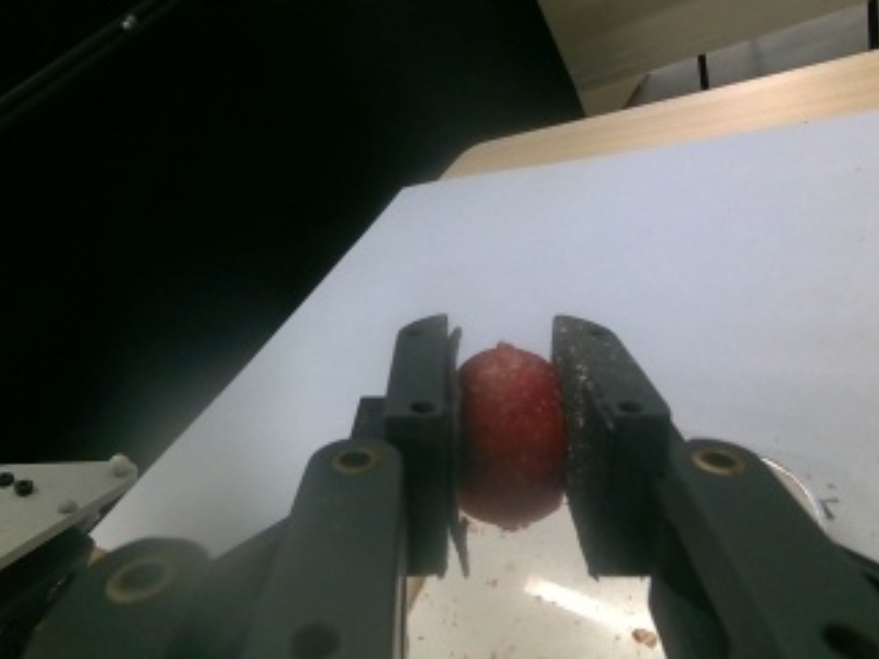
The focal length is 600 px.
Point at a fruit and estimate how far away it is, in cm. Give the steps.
Location: (509, 487)
Endpoints: (512, 347), (512, 528)
Apparent size = 528 - 347 = 181 px
Real size ≈ 3.0 cm
Depth = focal length * real size / apparent size = 600 * 3.0 / 181 = 9.9 cm
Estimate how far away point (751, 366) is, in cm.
24.0
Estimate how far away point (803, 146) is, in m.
0.315
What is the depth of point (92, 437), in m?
0.997
